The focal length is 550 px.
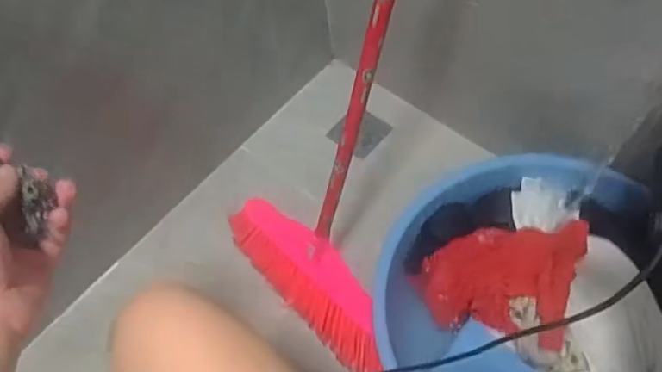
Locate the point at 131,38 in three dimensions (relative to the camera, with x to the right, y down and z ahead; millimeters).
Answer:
(-284, -211, 784)

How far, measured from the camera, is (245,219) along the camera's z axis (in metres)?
0.934

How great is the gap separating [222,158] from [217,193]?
2.77 inches

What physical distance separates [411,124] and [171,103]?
463mm

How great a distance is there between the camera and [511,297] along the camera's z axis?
722 millimetres

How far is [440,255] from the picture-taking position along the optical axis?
82.8 cm

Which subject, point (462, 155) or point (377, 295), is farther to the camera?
point (462, 155)

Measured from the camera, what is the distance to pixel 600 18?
2.086 feet

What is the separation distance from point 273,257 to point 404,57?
436 mm

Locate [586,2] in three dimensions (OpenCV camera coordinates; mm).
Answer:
(300, -216, 646)

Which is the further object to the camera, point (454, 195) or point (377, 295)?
point (454, 195)

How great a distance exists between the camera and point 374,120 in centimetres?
100.0

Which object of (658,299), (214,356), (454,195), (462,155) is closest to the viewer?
(214,356)

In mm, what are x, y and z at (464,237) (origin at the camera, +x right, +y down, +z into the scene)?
(201, 77, 831)

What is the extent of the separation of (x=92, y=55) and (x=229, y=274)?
448 millimetres

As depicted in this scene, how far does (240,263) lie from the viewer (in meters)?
1.011

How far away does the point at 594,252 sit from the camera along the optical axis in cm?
77.0

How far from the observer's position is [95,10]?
2.361 ft

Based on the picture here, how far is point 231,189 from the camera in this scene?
102.0cm

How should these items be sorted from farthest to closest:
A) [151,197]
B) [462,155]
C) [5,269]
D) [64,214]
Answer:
[462,155], [151,197], [64,214], [5,269]

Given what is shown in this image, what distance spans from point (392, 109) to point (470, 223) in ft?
1.113

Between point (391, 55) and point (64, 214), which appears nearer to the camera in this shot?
point (64, 214)
